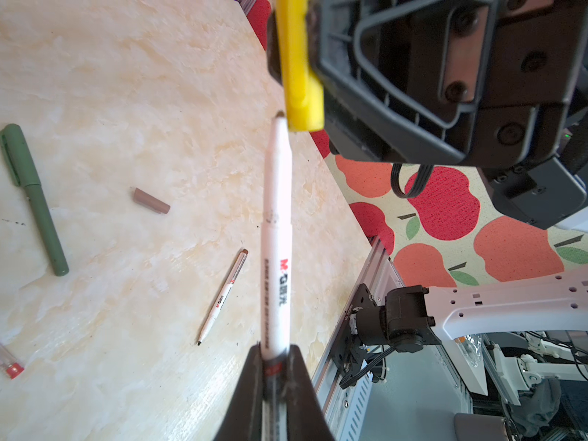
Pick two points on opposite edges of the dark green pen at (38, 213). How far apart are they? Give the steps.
Real size ≈ 13.7 cm
Opposite edges: (6, 126), (62, 275)
Apparent size = √((62 − 6)² + (275 − 126)²) = 159 px
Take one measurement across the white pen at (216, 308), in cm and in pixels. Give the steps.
Real size ≈ 13.2 cm
Opposite edges: (198, 345), (245, 249)
Apparent size = √((245 − 198)² + (345 − 249)²) = 107 px
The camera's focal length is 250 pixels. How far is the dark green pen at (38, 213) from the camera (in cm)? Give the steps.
Depth = focal length × real size / apparent size = 250 × 13.7 / 159 = 21.5 cm
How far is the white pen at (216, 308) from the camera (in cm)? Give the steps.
Depth = focal length × real size / apparent size = 250 × 13.2 / 107 = 30.8 cm
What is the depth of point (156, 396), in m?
0.24
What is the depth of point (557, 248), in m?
0.54
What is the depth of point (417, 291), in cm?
41.8
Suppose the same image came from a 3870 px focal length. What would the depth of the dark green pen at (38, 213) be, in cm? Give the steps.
Depth = focal length × real size / apparent size = 3870 × 13.7 / 159 = 333.5 cm
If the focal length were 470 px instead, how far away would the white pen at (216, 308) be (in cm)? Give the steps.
Depth = focal length × real size / apparent size = 470 × 13.2 / 107 = 58.0 cm
